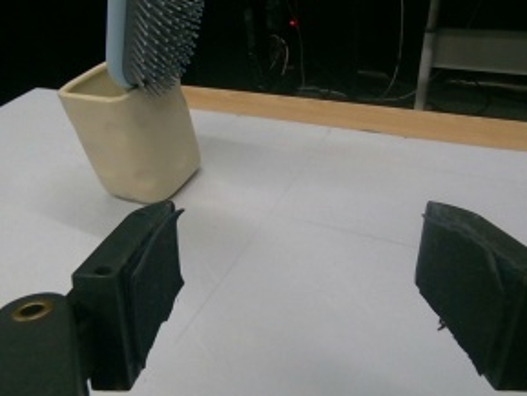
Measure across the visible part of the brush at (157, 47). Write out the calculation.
Actual size ≈ 6.2 cm
Edges: (106, 47), (192, 47)
Apparent size = 192 - 106 = 86 px
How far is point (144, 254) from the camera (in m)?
0.079
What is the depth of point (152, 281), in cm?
8.2
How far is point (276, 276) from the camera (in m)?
0.287
